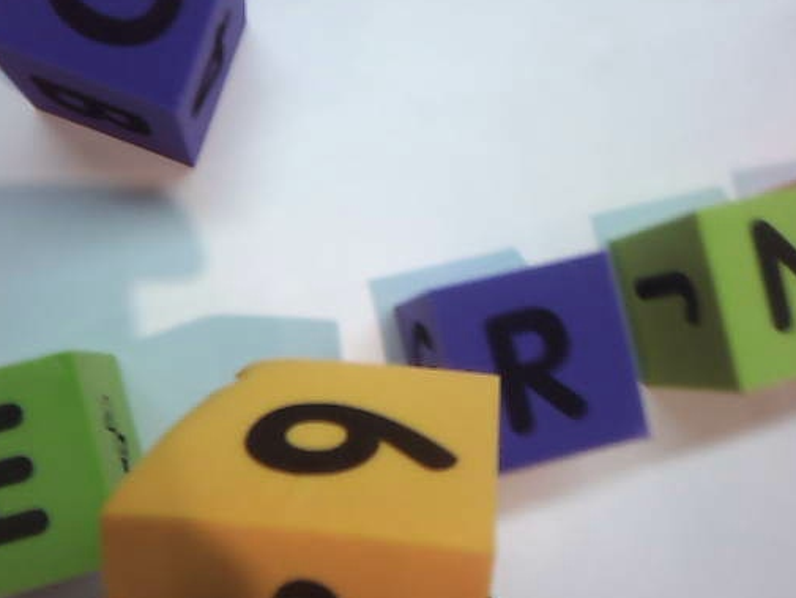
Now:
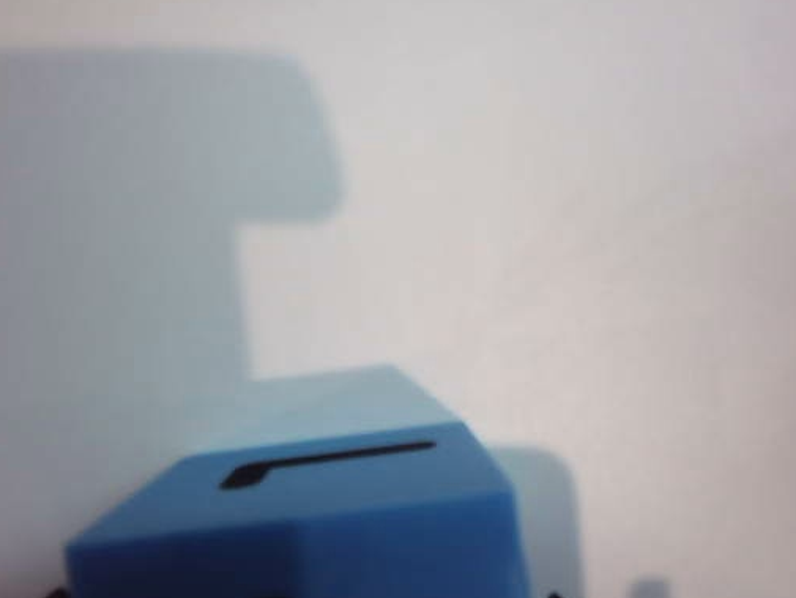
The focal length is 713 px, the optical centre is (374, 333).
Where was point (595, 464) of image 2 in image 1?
out of view
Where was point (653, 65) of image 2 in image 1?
out of view
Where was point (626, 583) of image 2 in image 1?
out of view
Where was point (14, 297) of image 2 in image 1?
out of view
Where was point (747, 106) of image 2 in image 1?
out of view
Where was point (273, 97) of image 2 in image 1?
out of view
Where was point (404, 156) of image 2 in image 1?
out of view
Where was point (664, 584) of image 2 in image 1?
out of view
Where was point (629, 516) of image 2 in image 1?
out of view
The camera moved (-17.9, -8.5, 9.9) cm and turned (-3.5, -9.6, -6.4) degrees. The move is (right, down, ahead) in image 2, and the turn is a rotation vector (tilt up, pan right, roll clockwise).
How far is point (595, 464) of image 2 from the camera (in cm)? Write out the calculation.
Match in image 1: out of view, so can't triangulate
Estimated depth ~ 12.9 cm
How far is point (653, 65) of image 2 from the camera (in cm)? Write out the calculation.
Match in image 1: out of view, so can't triangulate
Estimated depth ~ 12.7 cm
